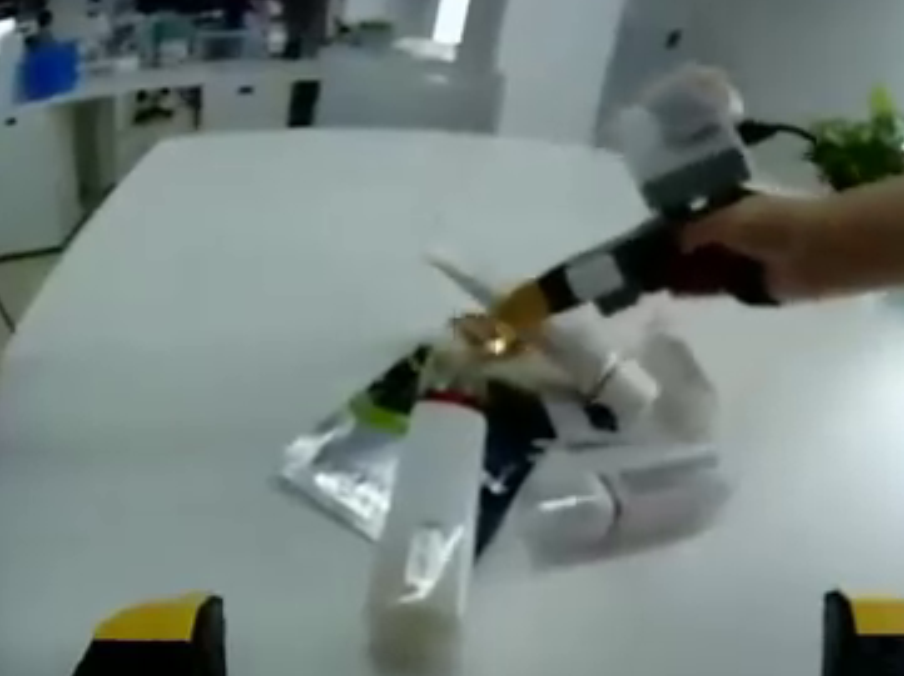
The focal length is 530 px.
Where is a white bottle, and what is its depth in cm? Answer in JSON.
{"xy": [431, 532], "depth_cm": 20.6}
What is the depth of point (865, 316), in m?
0.653
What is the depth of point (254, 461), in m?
0.266
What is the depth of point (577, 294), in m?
0.310
